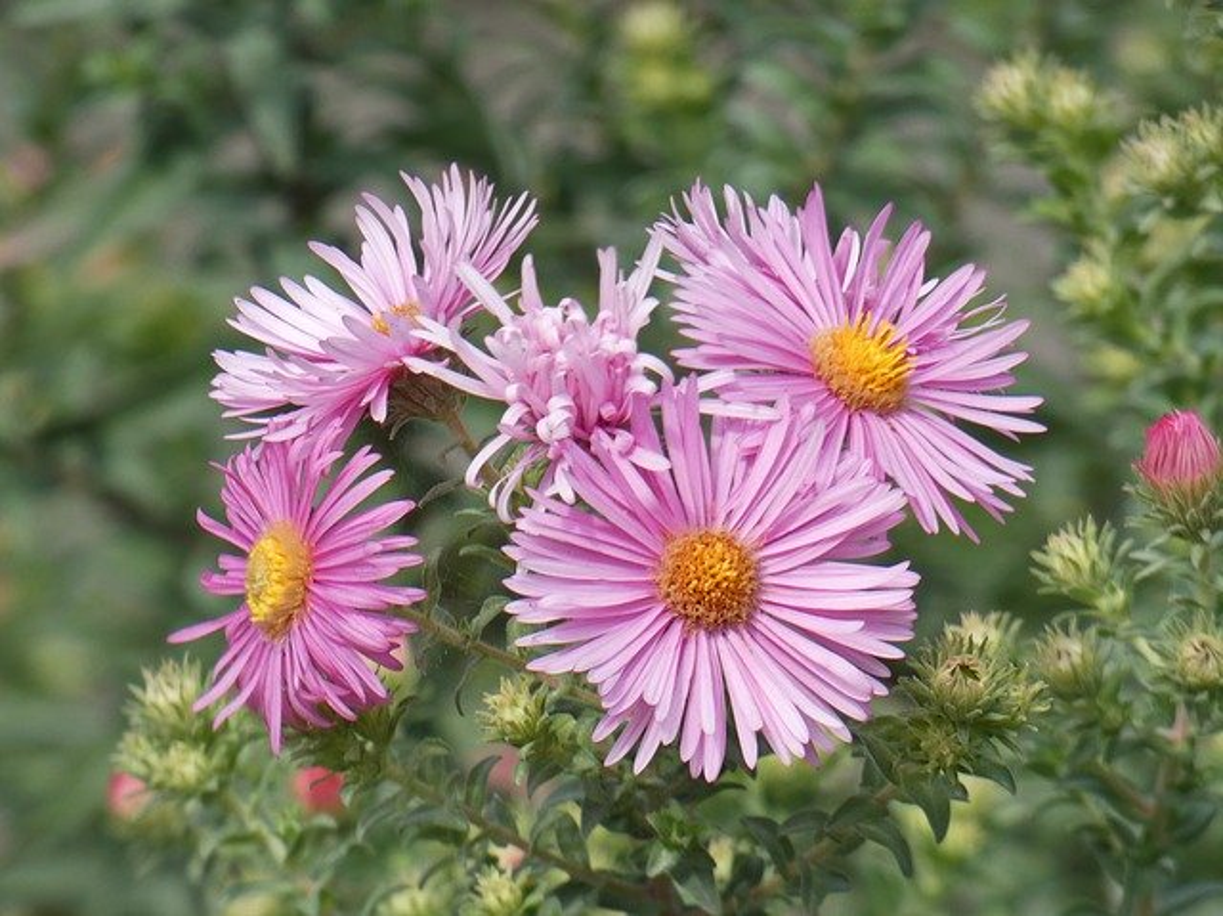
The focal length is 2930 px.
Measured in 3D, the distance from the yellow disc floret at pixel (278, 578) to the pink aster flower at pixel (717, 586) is 4.3 cm.
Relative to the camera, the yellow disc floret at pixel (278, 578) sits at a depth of 28.6 cm.
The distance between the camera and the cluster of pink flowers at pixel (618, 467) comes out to 27.7 cm.
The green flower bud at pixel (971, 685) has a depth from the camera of 28.6 cm.
